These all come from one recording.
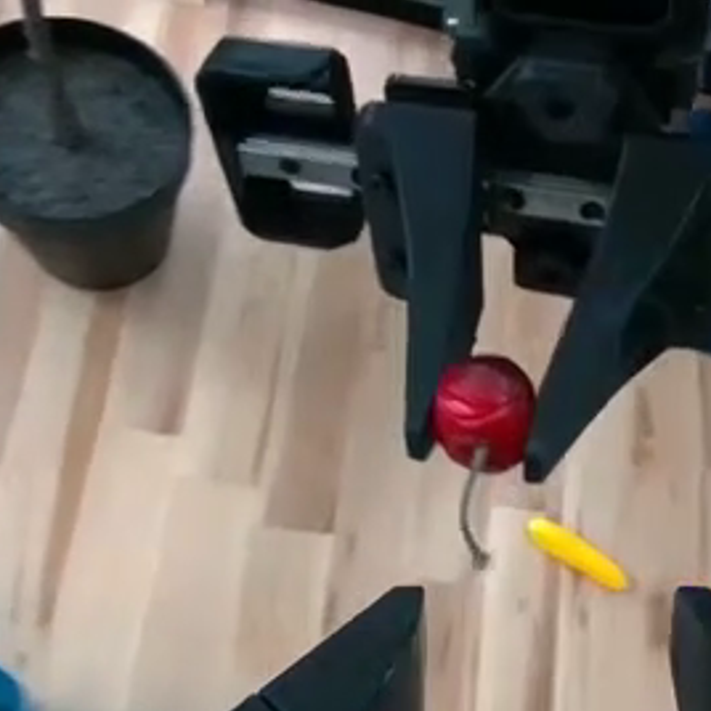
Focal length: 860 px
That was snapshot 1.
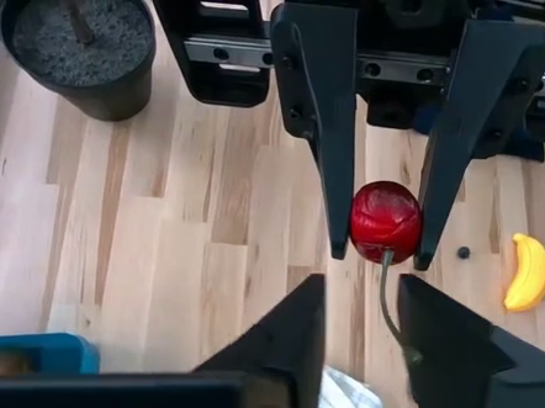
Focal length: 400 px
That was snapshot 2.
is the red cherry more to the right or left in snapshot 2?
right
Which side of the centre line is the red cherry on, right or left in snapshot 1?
right
